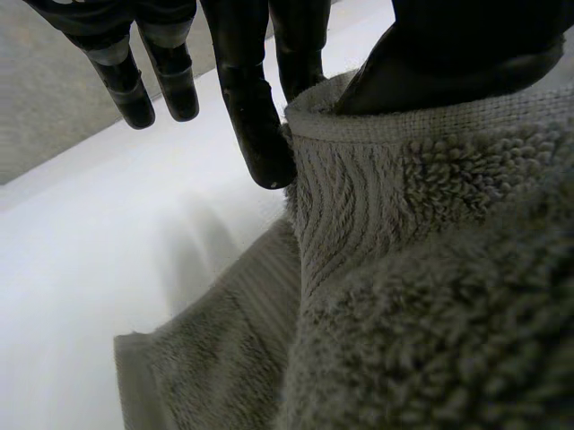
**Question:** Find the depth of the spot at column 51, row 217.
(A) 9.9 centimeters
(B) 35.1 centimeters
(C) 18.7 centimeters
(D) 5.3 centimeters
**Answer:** (B)

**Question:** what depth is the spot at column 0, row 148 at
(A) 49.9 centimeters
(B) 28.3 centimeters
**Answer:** (A)

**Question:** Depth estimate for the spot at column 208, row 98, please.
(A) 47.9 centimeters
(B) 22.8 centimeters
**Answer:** (A)

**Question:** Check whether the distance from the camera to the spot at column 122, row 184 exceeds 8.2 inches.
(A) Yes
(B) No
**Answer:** (A)

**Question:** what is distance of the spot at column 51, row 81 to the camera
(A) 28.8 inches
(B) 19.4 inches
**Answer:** (B)

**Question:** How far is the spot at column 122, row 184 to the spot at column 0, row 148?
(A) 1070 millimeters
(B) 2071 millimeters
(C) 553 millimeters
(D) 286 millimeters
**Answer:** (D)

